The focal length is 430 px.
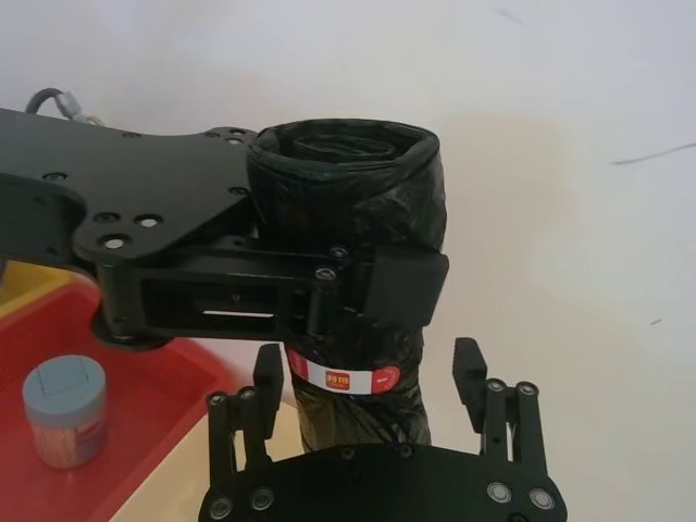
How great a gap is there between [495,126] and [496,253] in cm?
7.2

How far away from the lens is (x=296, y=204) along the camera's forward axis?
0.307 ft

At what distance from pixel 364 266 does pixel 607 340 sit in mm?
209

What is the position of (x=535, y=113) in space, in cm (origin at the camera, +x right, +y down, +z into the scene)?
(9.0, -7.1, 20.5)

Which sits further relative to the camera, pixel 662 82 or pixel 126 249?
pixel 662 82

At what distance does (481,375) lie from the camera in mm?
147

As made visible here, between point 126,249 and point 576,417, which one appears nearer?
point 126,249

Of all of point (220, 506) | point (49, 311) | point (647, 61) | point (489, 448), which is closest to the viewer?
point (220, 506)

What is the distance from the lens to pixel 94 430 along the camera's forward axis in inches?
12.12

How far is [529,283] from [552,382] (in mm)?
73

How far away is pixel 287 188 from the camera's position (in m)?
0.092

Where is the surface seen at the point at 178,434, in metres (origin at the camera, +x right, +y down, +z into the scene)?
(-0.125, 0.127, 0.311)

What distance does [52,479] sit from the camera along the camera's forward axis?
31.3cm

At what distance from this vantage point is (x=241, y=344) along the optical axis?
1.228ft

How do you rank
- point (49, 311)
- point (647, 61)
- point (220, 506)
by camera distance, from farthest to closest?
point (49, 311) > point (647, 61) > point (220, 506)

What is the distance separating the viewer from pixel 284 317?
95 mm

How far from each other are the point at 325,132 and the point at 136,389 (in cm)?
35.2

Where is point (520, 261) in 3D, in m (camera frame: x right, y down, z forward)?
(0.097, 0.000, 0.243)

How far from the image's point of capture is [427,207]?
9.9cm

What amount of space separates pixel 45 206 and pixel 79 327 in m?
0.340

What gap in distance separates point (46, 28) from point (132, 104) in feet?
0.265

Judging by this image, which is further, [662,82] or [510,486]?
[662,82]

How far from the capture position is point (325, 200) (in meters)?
0.091
